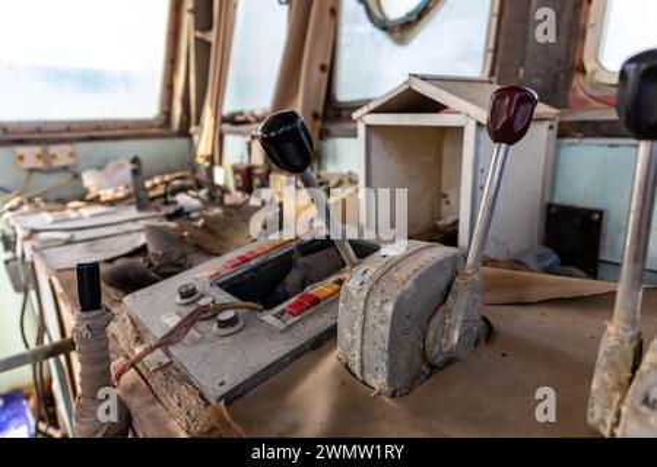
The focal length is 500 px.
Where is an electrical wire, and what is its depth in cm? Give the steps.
Location: (178, 333)
Opposite edges: (113, 375), (257, 304)
Span in pixels = sqrt((257 - 113)^2 + (375 - 304)^2) = 161 px
True span: about 18.4 cm
Depth = focal length * true span / span in pixels = 500 * 18.4 / 161 = 57.1 cm
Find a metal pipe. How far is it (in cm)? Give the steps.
Location: (486, 209)
Opposite edges: (470, 273), (502, 143)
Span in pixels = sqrt((502 - 470)^2 + (273 - 143)^2) = 134 px
True span: about 12.8 cm
Depth = focal length * true span / span in pixels = 500 * 12.8 / 134 = 47.8 cm
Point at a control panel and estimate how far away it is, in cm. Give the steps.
Location: (247, 333)
Opposite edges: (159, 356), (375, 248)
Span in pixels = sqrt((375 - 159)^2 + (356 - 248)^2) = 241 px
True span: about 29.2 cm
Depth = focal length * true span / span in pixels = 500 * 29.2 / 241 = 60.6 cm
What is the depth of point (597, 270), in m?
0.809
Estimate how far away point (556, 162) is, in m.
0.826
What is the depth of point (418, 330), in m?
0.461
